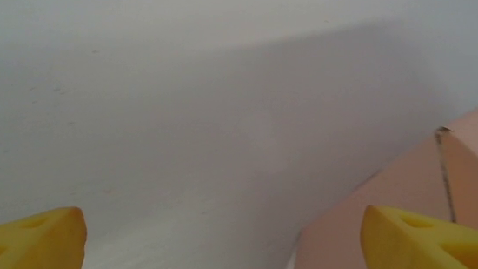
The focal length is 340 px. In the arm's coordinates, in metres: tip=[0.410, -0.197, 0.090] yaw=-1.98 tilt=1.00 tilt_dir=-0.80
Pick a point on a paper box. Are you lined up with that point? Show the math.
Paper box: pixel (437, 194)
Where the gripper would land if it went straight down: (135, 236)
Offset right in the image ≈ 0.068 m
Offset up in the image ≈ 0.010 m
Image right, in the arm's axes = (cos(yaw), sin(yaw)) = (cos(-1.98), sin(-1.98)) = (-0.398, -0.917)
Image up, in the arm's axes = (-sin(yaw), cos(yaw)) = (0.917, -0.398)
Move = offset right × image right + offset up × image up = 0.068 × (-0.398, -0.917) + 0.010 × (0.917, -0.398) = (-0.018, -0.066) m
Goal = tip + move = (0.410, -0.197) + (-0.018, -0.066) = (0.392, -0.263) m
Length of the move = √((-0.018)² + (-0.066)²) = 0.068 m
Lined up (within 0.02 m)? 0.068 ≥ 0.02, so no
